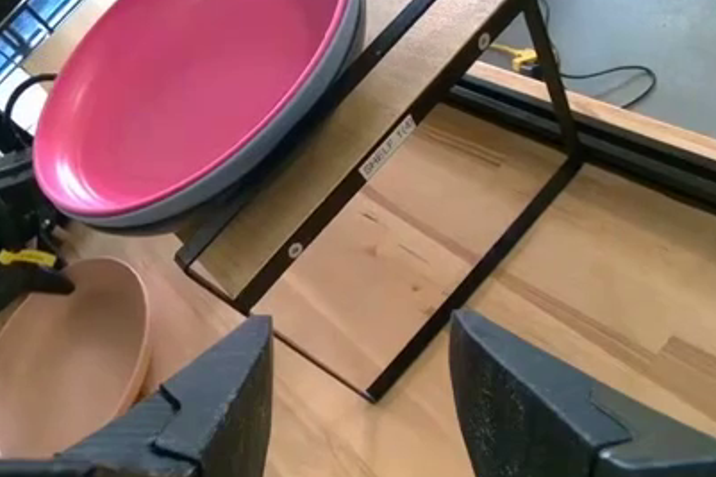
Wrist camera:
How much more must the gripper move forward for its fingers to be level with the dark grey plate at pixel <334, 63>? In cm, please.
15.8 cm
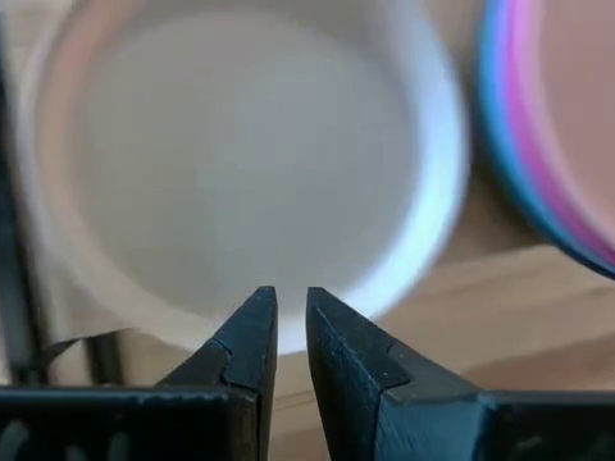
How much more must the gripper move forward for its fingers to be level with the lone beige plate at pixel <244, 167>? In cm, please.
9.7 cm
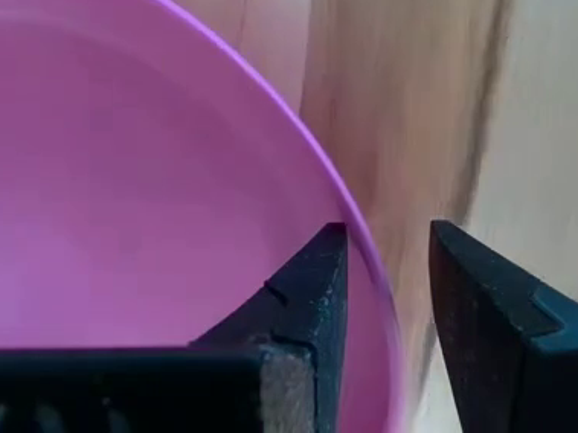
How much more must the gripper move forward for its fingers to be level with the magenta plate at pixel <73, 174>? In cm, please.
2.1 cm
